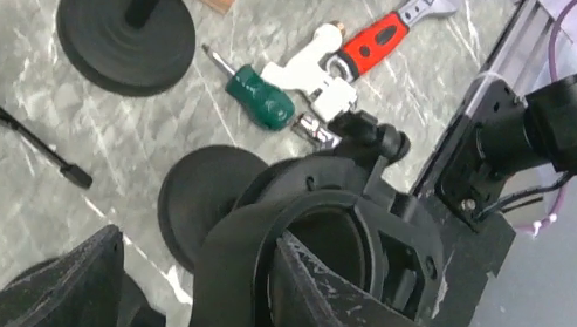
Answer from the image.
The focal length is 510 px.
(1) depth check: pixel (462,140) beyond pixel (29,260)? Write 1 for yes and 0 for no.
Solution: 1
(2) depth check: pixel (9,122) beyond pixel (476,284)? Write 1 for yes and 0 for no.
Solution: 0
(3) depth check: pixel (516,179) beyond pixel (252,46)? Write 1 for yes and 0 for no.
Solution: 1
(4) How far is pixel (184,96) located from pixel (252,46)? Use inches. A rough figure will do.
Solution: ~4 inches
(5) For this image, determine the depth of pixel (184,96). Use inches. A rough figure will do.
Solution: 16 inches or so.
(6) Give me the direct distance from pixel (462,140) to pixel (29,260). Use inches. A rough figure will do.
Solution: Around 18 inches.
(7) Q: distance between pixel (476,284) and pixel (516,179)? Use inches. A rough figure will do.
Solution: About 6 inches, straight-line.
